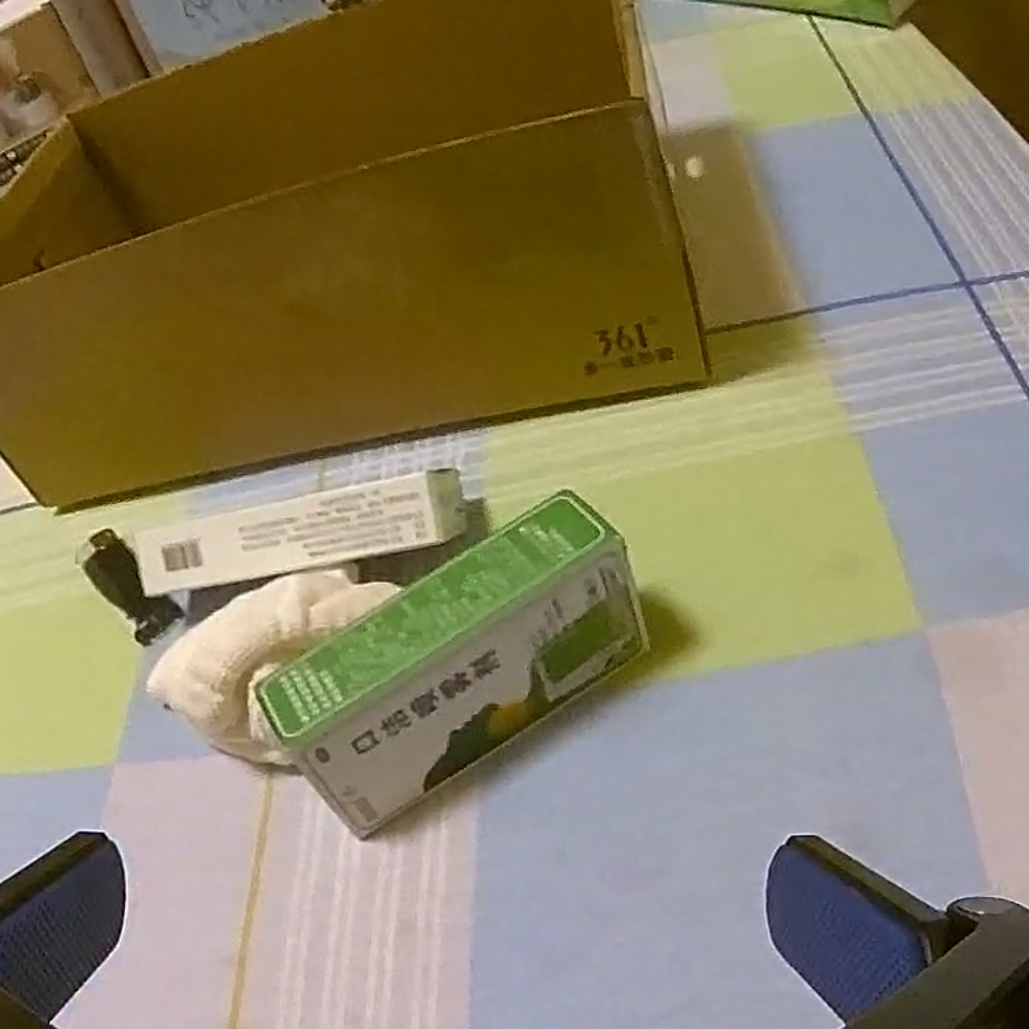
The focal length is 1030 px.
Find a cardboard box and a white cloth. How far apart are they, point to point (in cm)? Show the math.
Cardboard box: at (399, 216), depth ≈ 35.4 cm
White cloth: at (209, 675), depth ≈ 32.8 cm
Gap in the image plane ≈ 17.4 cm
Depth gap = 35.4 − 32.8 = 2.6 cm
Distance = √(gap in the image plane² + depth gap²) = √(17.4² + 2.6²) = 17.6 cm
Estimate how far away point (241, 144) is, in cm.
55.1
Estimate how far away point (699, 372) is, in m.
0.404
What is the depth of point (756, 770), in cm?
29.6
